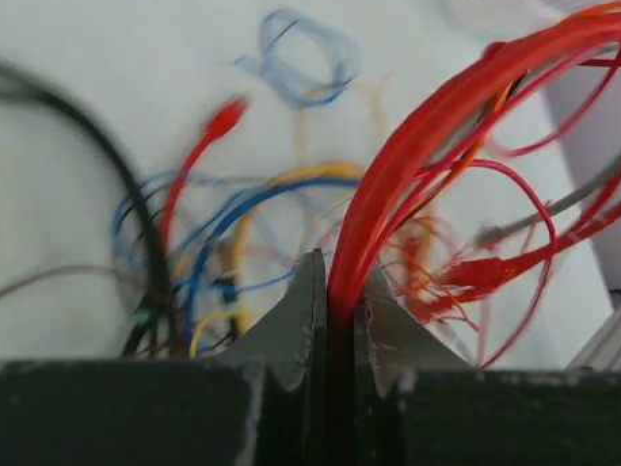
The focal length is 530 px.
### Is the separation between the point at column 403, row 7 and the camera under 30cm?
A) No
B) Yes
A) No

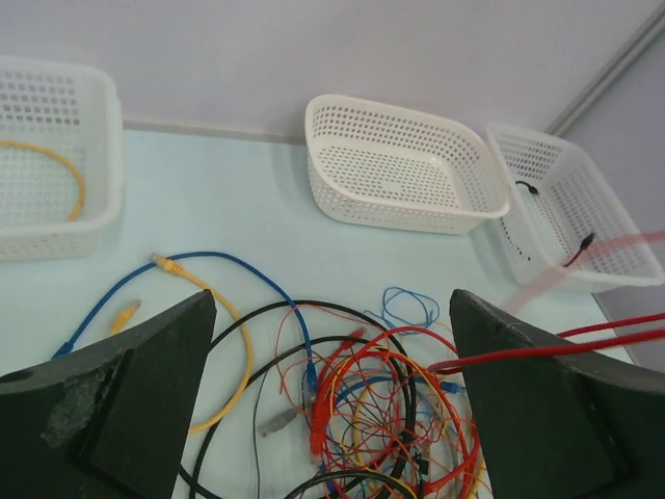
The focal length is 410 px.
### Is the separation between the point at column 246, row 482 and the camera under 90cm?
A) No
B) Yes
B) Yes

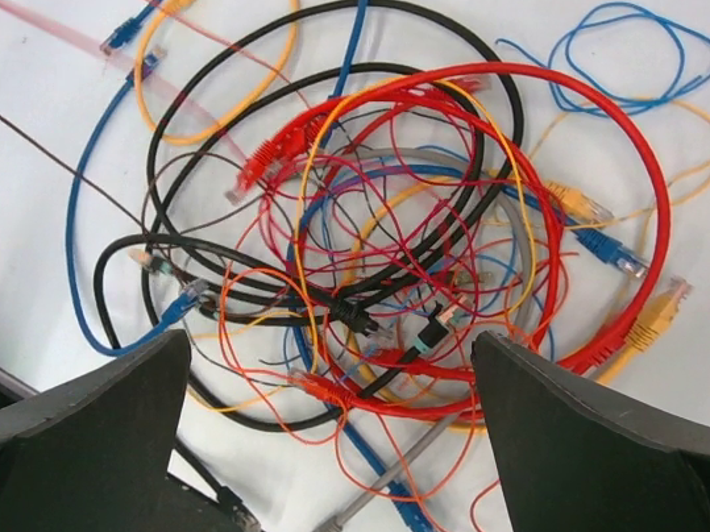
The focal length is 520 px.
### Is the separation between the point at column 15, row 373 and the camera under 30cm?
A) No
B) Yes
A) No

